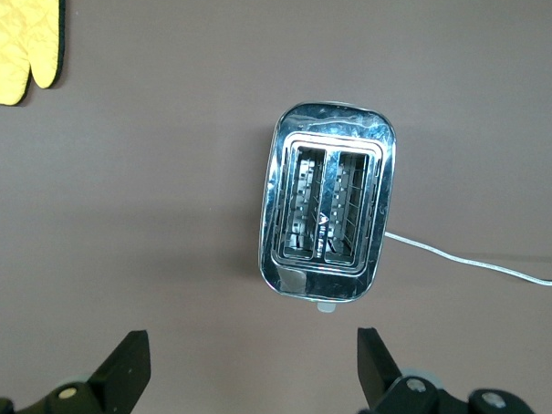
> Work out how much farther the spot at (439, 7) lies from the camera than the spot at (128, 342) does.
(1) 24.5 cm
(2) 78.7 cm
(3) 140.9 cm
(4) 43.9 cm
4
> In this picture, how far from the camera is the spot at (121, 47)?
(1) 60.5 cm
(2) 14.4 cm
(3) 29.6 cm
1
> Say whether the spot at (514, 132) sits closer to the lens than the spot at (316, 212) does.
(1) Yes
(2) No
2
